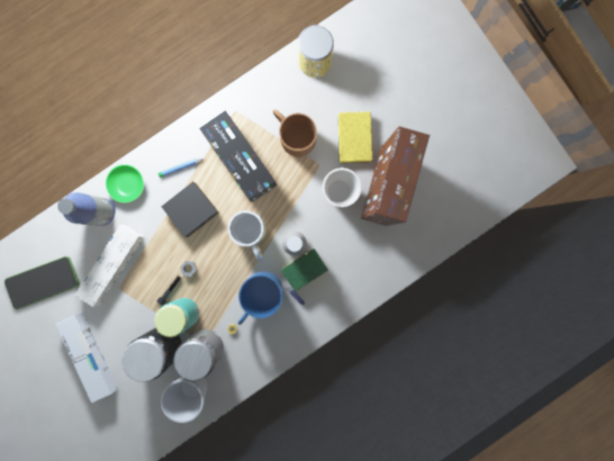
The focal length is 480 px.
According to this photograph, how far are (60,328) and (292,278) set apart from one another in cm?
51.2

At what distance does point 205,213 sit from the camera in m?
1.04

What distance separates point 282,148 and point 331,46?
0.24 metres

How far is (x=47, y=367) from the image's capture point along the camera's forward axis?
1.07m

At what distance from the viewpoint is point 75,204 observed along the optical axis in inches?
36.61

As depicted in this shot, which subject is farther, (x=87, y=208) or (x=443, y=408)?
(x=87, y=208)

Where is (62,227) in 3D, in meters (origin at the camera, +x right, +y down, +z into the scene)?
(-0.549, -0.006, 1.074)

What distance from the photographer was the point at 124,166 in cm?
106.2

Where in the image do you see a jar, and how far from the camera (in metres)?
(198,354), 0.946 metres

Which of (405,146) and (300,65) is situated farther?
(300,65)

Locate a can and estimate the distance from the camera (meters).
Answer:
(315, 51), 0.979 meters

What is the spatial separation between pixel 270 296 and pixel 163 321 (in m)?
0.24

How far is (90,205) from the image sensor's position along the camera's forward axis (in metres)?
0.96

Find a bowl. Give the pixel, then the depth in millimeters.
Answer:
[124, 182], 1074 millimeters

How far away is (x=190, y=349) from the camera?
3.104 ft

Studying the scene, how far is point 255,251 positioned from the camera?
3.314 feet

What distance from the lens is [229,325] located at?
1063mm

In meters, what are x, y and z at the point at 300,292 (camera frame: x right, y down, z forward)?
(-0.014, 0.141, 1.077)

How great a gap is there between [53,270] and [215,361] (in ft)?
1.41
